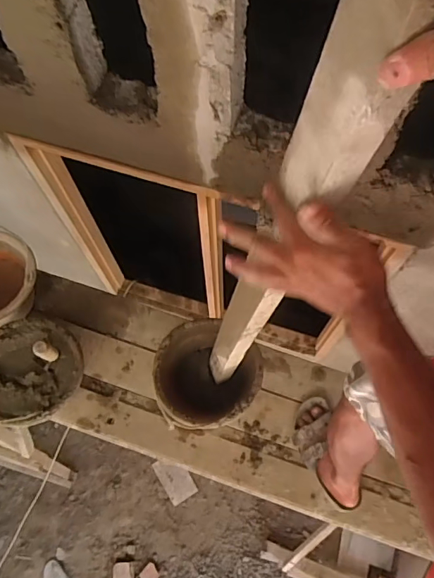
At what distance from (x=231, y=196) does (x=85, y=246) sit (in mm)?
1014

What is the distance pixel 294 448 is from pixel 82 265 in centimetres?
160.6

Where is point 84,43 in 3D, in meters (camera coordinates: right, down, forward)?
(-0.285, -0.528, 1.058)

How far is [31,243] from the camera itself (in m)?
2.276

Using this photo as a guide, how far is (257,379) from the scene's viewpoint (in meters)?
1.091

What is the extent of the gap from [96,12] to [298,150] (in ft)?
2.807

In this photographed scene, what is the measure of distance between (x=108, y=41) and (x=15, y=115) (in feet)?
1.228

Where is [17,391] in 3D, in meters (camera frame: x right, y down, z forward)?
(-0.470, 0.243, 1.122)

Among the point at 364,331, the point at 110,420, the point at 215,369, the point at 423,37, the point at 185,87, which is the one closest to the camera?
the point at 423,37

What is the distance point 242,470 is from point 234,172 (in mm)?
735

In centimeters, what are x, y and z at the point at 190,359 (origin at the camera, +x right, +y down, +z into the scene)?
(-6.6, 17.9, 119.2)

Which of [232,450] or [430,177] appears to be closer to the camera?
[430,177]

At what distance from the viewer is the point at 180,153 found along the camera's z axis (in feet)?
3.883

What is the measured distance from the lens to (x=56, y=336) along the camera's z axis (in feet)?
3.810

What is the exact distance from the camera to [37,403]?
1.095 meters

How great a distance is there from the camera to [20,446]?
2.403 meters

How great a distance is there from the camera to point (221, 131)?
1072 millimetres

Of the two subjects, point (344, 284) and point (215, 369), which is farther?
point (215, 369)

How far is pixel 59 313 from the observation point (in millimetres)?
1393

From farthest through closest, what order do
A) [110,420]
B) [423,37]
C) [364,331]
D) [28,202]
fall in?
[28,202] > [110,420] > [364,331] > [423,37]

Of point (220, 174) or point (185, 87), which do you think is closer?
point (185, 87)

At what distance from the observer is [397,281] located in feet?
4.609

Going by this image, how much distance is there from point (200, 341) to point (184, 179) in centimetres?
43.9
